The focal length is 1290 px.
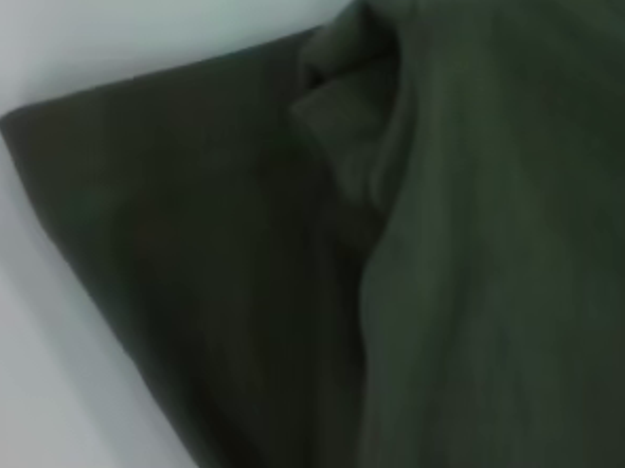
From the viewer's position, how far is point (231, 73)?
0.21 m

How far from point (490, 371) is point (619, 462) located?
25 mm

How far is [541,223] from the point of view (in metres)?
0.19

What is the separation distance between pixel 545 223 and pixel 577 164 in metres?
0.01

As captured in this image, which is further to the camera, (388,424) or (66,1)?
(66,1)

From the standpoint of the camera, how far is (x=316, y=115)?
199 mm

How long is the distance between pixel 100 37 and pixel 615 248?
91 mm

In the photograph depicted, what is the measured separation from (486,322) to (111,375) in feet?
0.19

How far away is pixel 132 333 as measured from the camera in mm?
201

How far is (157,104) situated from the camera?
20.8 centimetres

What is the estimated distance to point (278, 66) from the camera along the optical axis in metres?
0.21

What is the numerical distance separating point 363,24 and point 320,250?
0.120ft

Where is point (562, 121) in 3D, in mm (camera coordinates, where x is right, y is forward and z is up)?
(39, 198, 17)

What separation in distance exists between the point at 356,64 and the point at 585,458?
69 mm

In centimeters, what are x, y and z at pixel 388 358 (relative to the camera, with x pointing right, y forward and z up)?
(1.1, 18.4, -1.8)

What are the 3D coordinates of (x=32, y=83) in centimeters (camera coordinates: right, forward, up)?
(-4.5, 21.3, 2.5)

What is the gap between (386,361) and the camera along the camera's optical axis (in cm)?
18.4

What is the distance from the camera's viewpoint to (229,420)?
19.9 cm

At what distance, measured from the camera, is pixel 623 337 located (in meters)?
0.20
